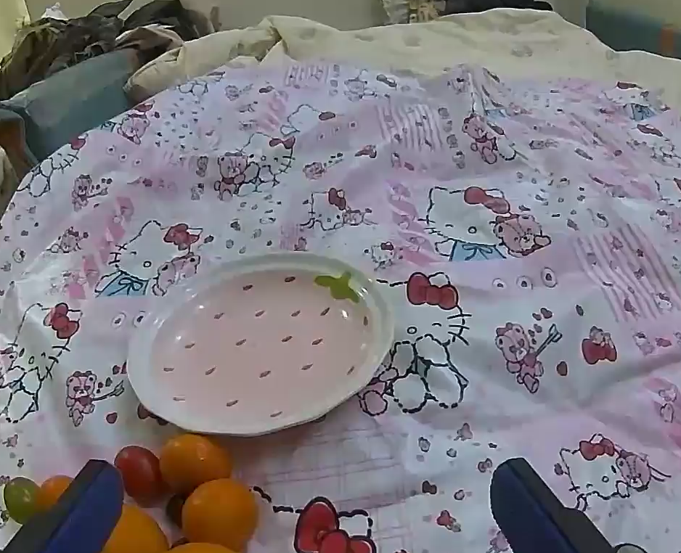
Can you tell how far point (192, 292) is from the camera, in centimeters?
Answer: 37.5 centimeters
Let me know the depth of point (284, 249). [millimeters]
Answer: 428 millimeters
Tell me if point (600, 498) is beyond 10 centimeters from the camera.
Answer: yes
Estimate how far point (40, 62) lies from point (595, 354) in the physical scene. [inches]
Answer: 42.8 inches
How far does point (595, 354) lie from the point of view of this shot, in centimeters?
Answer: 28.5 centimeters
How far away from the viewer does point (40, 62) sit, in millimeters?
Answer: 739 millimeters
